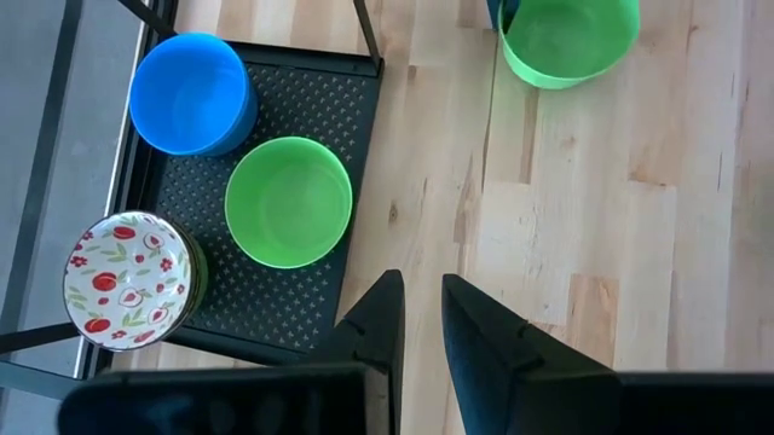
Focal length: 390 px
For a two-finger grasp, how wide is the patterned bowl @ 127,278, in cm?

12.2 centimeters

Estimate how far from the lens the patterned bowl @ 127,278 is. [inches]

14.9 inches

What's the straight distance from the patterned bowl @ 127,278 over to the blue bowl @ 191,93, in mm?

198 millimeters

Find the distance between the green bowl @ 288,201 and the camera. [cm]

39.0 centimeters

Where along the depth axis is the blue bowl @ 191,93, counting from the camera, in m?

0.409 meters

